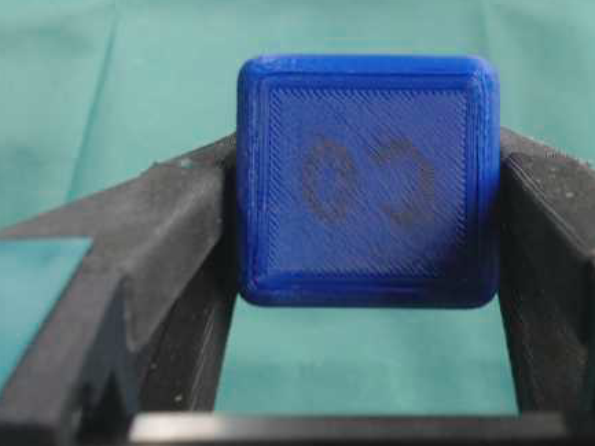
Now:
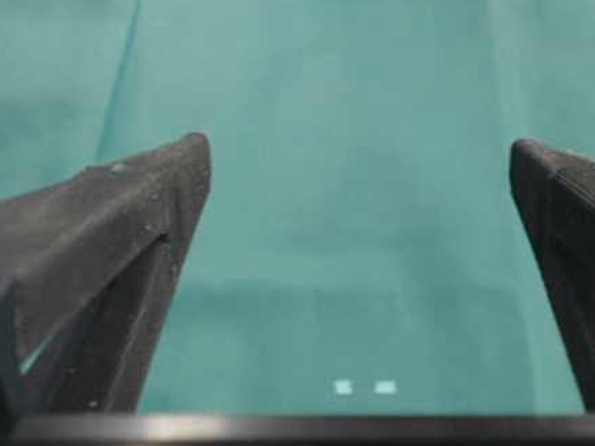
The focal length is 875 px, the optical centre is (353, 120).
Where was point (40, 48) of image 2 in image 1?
[6, 90]
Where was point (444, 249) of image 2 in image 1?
[441, 314]
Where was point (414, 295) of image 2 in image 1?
[408, 368]
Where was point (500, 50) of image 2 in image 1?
[500, 88]
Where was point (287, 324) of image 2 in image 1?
[270, 403]
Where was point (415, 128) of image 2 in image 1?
hidden
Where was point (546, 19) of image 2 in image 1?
[548, 54]
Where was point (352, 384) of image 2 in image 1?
out of view
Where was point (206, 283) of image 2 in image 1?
hidden
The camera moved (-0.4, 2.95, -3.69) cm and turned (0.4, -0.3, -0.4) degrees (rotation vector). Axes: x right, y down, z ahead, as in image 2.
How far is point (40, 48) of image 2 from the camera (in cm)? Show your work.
Same point in image 1: (6, 90)
Lens distortion: small
Corrected for the turn = (6, 90) rotated by (-0.4, 0.3, 0.4) degrees = (12, 94)
Parallax in y = 94 - 48 = 46 px
Pixels from centre = 94 - 120 = -26 px
Depth = (focal length * move down - pixels from centre * move ahead) / parallax = (875 * 2.95 - (-26) * (-3.69)) / 46 = (2581.25 - 95.94) / 46 = 2485.31 / 46 = 54.0 cm
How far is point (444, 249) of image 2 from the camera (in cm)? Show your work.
Same point in image 1: (441, 314)
Lens distortion: small
Corrected for the turn = (441, 314) rotated by (-0.4, 0.3, 0.4) degrees = (444, 321)
Parallax in y = 321 - 249 = 72 px
Pixels from centre = 321 - 120 = 201 px
Depth = (focal length * move down - pixels from centre * move ahead) / parallax = (875 * 2.95 - 201 * (-3.69)) / 72 = (2581.25 - (-741.69)) / 72 = 3322.94 / 72 = 46.2 cm
